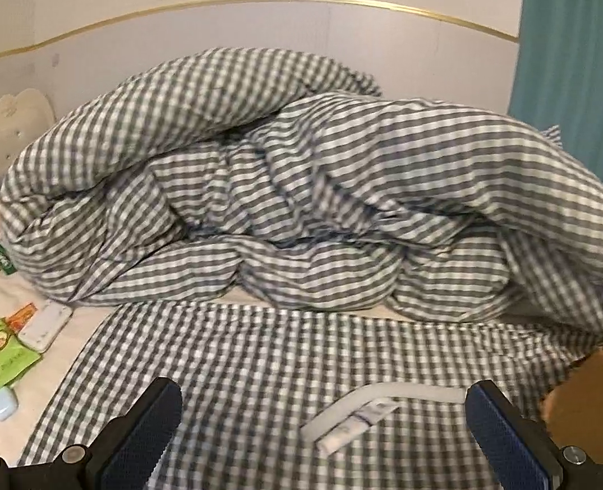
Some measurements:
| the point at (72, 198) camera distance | 16.9 inches. |
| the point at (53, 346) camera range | 17.3 inches. |
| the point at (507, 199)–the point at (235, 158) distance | 15.5 inches. |
